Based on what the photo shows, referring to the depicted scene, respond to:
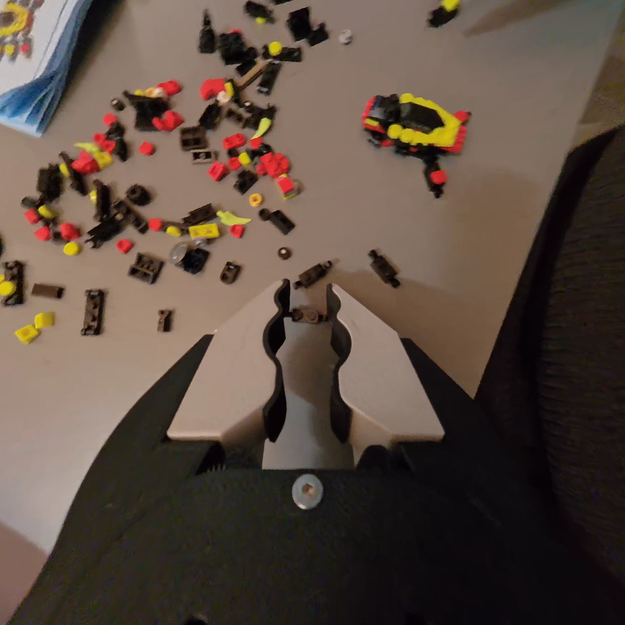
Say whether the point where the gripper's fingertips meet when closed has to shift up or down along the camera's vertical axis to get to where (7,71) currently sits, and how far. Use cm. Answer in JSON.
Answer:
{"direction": "up", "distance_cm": 14.5}

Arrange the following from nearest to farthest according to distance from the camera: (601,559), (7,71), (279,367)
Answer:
(279,367), (601,559), (7,71)

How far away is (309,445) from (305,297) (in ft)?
0.291

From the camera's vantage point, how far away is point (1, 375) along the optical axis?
158 mm

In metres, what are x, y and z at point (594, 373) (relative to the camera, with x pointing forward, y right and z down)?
(0.130, 0.139, 0.030)

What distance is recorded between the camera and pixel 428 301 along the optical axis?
168 millimetres

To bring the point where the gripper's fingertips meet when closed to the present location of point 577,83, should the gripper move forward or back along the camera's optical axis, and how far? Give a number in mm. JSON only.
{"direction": "forward", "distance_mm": 37}

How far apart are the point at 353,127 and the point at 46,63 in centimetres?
20.5

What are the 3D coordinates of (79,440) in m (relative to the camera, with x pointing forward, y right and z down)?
(0.154, -0.136, 0.075)

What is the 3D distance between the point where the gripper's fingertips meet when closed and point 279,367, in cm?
7.8

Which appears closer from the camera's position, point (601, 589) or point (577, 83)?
point (601, 589)

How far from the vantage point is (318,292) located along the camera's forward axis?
0.168 metres

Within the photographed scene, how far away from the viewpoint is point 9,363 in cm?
16.0

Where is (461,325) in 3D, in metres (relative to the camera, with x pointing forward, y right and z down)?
(0.165, 0.094, 0.008)

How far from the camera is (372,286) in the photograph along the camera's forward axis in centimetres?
16.9

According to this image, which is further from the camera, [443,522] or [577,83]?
[577,83]

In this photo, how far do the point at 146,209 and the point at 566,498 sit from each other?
302mm

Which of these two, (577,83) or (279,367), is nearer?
(279,367)

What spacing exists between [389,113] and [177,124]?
0.143m

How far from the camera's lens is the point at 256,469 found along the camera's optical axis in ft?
0.175

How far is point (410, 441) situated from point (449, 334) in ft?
0.394

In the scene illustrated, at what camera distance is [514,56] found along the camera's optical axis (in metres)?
0.193

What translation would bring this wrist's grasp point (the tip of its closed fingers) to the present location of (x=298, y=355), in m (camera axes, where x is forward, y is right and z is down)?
(0.010, -0.009, 0.041)

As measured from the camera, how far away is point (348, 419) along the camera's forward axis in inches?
2.80

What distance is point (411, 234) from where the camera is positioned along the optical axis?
0.174 m

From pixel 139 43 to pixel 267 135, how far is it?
0.395ft

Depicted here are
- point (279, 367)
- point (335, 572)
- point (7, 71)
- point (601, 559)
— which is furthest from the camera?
point (7, 71)
